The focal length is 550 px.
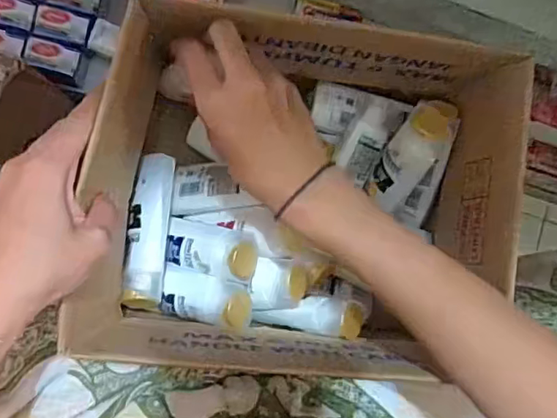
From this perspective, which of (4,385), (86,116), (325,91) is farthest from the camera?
(325,91)

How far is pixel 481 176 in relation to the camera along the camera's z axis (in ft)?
1.361

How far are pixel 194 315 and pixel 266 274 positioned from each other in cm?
6.6

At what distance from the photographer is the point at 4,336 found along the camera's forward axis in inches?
11.33

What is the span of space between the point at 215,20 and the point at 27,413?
0.306 meters

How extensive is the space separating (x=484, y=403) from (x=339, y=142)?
0.775 feet

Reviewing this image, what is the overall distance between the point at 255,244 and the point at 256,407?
0.123 metres

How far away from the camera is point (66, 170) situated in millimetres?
318

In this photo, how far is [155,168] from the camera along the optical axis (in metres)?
0.471

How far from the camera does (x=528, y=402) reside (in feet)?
0.977

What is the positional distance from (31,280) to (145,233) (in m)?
0.156

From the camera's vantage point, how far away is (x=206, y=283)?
1.470 feet

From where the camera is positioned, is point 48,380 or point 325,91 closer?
point 48,380

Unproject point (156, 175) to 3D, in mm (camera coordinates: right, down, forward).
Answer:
(-102, -29, 465)

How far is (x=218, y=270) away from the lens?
0.441 m

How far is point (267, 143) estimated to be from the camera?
1.120 feet

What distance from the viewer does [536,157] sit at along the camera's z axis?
93.9cm

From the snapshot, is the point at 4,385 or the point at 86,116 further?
the point at 4,385

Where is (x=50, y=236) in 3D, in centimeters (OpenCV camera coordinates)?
(-12.4, 1.4, 30.3)

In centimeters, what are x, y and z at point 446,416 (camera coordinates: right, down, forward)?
(13.9, 17.0, 46.0)

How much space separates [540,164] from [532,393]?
29.10 inches

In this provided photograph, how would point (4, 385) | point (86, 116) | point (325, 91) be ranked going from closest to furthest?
1. point (86, 116)
2. point (4, 385)
3. point (325, 91)

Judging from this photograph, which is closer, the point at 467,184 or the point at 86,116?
the point at 86,116
